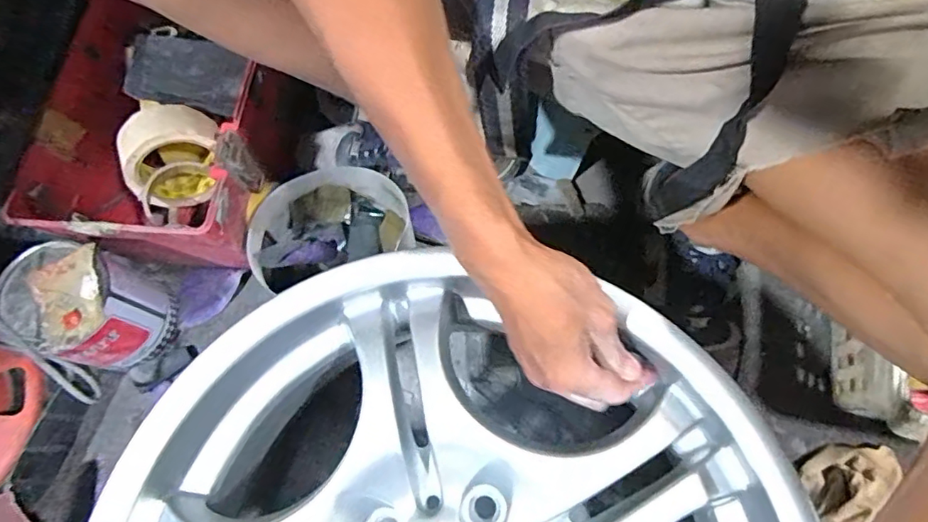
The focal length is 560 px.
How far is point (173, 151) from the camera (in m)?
0.551
